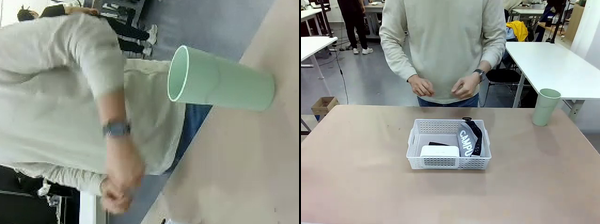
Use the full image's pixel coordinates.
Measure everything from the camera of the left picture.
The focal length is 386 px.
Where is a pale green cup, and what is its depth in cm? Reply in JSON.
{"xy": [222, 80], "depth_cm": 56.0}
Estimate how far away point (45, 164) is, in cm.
106.2
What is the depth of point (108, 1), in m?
4.976
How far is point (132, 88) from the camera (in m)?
0.980
